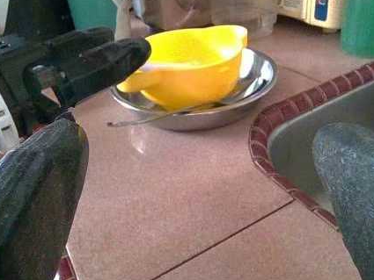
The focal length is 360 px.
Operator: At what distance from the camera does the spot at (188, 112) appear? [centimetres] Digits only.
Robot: 29.3
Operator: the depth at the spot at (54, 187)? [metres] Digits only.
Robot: 0.075
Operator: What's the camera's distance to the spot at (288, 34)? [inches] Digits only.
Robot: 19.2
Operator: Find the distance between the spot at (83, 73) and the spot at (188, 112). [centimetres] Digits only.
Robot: 10.2
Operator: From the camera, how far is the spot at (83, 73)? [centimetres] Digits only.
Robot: 21.7
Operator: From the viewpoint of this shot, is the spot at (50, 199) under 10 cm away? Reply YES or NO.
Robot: YES
